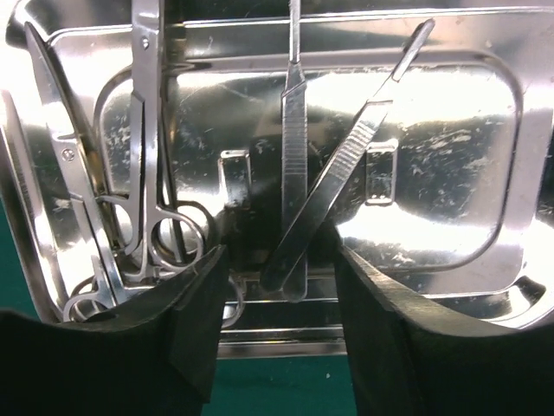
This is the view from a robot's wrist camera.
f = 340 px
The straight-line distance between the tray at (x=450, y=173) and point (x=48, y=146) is 16.6 cm.
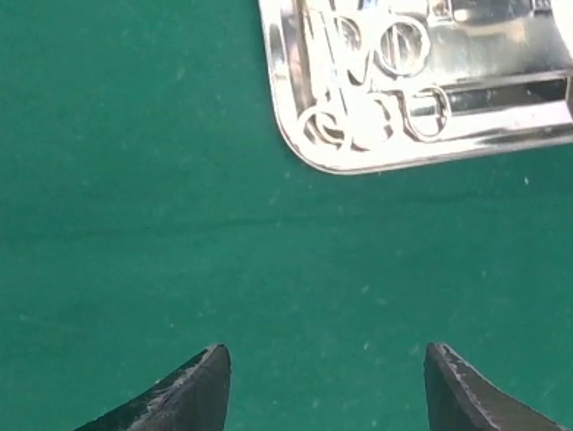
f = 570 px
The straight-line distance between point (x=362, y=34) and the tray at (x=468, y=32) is 5.7 cm.
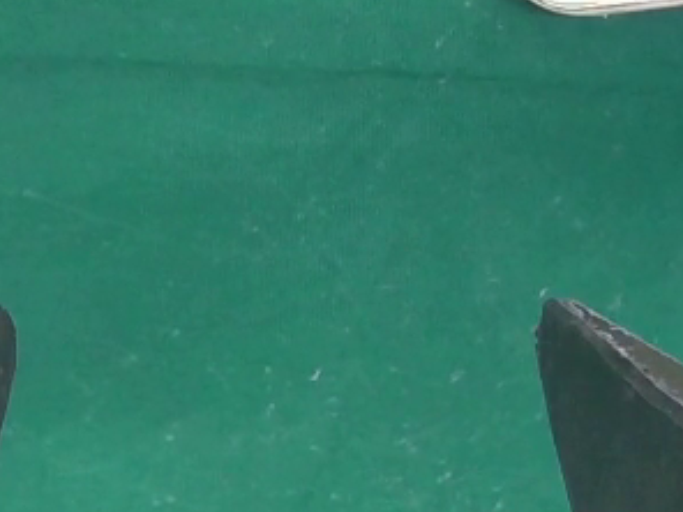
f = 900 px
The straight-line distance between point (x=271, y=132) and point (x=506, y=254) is 9.0 cm.
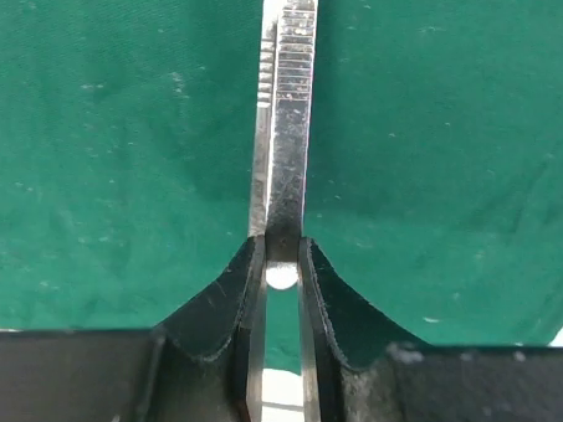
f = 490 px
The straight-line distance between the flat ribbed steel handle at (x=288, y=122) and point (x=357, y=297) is 5.7 cm.
